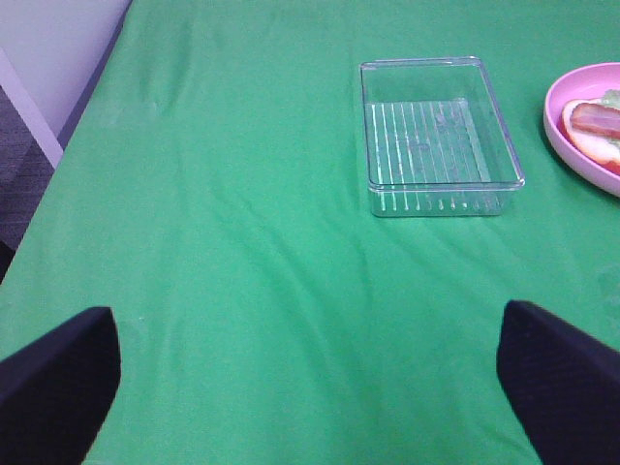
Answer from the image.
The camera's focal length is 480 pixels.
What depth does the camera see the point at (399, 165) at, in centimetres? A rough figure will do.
Somewhere near 50 centimetres.
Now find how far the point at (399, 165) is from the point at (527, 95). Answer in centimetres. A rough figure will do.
Approximately 19 centimetres.
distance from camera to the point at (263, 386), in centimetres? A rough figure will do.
Around 36 centimetres.
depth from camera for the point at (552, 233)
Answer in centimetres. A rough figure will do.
I'd estimate 43 centimetres.
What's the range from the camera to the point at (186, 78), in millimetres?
Around 610 millimetres.
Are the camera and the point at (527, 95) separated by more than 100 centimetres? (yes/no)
no
